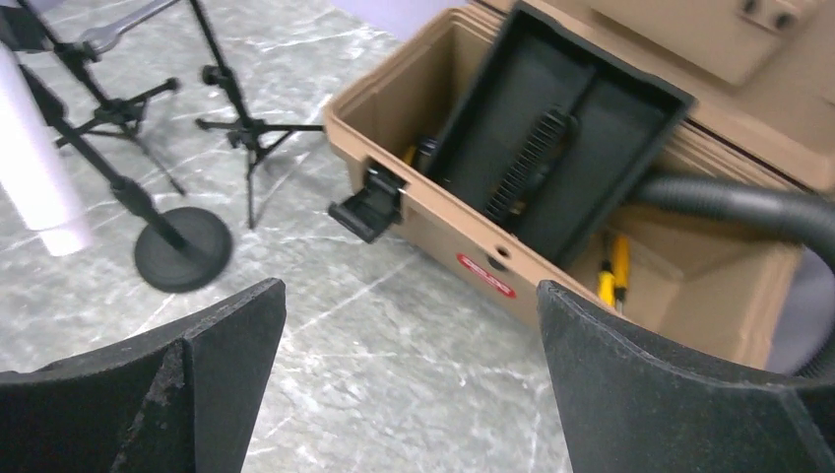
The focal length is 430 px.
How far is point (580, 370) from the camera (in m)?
0.106
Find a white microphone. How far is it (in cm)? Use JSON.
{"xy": [35, 182], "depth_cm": 25.5}
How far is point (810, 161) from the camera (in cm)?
42.1
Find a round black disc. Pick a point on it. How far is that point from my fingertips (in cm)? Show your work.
Where the fingertips would meet: pixel (408, 288), depth ≈ 14.9 cm
Round black disc: pixel (178, 271), depth ≈ 49.6 cm
Ahead = object depth − fingertip depth = 49.6 − 14.9 = 34.7 cm
Right of the fingertips ≈ -28.2 cm
Down from the fingertips ≈ 2.4 cm
Total distance = √(ahead² + right² + down²) = √(34.7² + (-28.2)² + 2.4²) = 44.8 cm
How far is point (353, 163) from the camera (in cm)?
40.7
